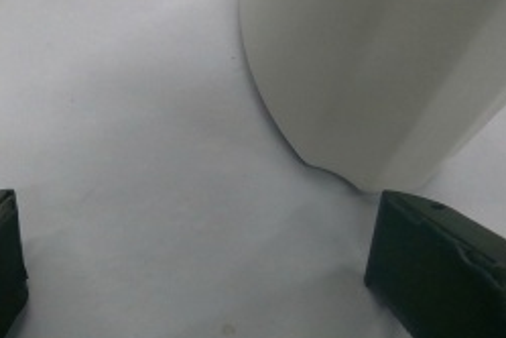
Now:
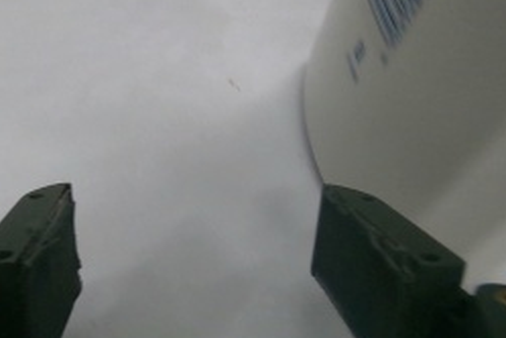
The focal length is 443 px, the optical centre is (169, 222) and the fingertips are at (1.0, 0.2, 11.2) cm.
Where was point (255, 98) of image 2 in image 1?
[189, 0]
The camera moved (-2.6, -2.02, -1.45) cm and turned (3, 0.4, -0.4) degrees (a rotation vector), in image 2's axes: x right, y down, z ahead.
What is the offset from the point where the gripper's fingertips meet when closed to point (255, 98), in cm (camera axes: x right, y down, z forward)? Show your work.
Same point in image 1: (189, 0)
Lens distortion: small
With the camera's turn undone = (189, 0) rotated by (-3, -0.4, 0.4) degrees = (187, 28)
Disparity in y = 28 − 98 = -70 px
Pixels from centre = 28 − 222 = -194 px
Depth = (focal length × move down − pixels from centre × move ahead) ÷ disparity = (443 × (-2.02) − (-194) × (-1.45)) ÷ (-70) = (-894.86 − 281.3) ÷ (-70) = -1176.16 ÷ (-70) = 16.8 cm
Right of the camera = (x − centre x) × depth ÷ focal length = (255 − 169) × 16.8 ÷ 443 = 3.3 cm
Down from the camera = (y − centre y) × depth ÷ focal length = (98 − 222) × 16.8 ÷ 443 = -4.7 cm
From the fingertips = (right, down, depth) − fingertips = (3.3, -4.7, 16.8) − (1.0, 0.2, 11.2) = (2.3, -4.9, 5.6) cm
If I closed now, would that point be between the fingertips? no
